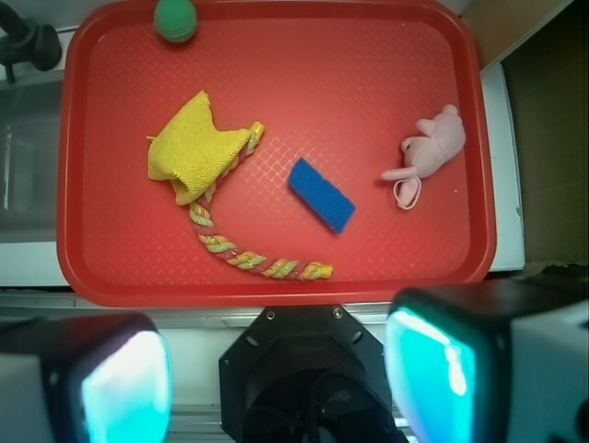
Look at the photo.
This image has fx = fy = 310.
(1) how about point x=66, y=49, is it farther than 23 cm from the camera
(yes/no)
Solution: Yes
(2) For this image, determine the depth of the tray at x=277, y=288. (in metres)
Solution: 0.272 m
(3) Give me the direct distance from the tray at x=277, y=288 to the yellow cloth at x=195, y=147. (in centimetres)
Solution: 14.0 cm
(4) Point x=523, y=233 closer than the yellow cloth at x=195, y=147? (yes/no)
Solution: No
